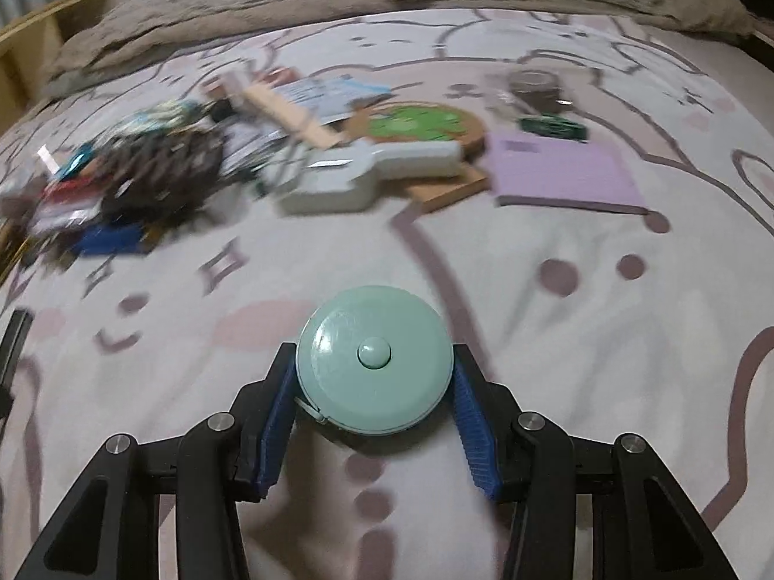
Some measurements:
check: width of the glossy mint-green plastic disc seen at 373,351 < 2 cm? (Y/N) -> N
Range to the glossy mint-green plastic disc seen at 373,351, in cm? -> 10.6 cm
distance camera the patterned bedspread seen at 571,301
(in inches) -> 5.3 in
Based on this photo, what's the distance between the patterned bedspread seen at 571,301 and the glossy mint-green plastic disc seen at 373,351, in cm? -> 8.8 cm
